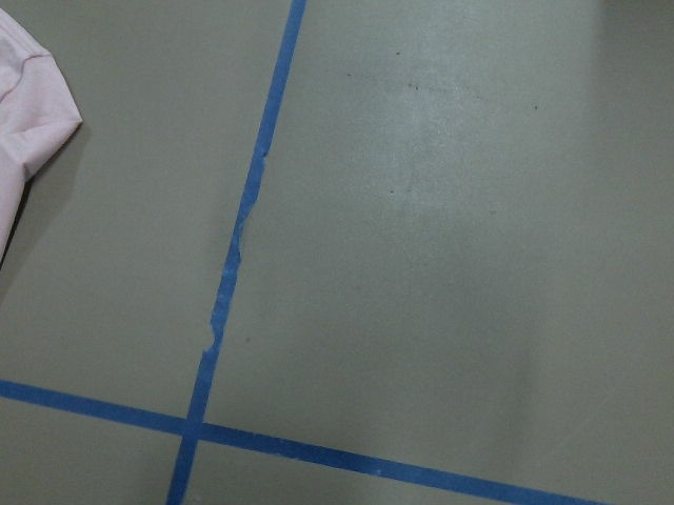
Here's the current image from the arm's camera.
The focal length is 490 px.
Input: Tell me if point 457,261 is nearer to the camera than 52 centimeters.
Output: yes
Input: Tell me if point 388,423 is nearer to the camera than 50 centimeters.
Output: yes
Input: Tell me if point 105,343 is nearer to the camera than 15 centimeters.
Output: no
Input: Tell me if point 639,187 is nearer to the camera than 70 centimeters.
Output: yes
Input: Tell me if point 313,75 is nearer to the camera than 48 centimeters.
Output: yes
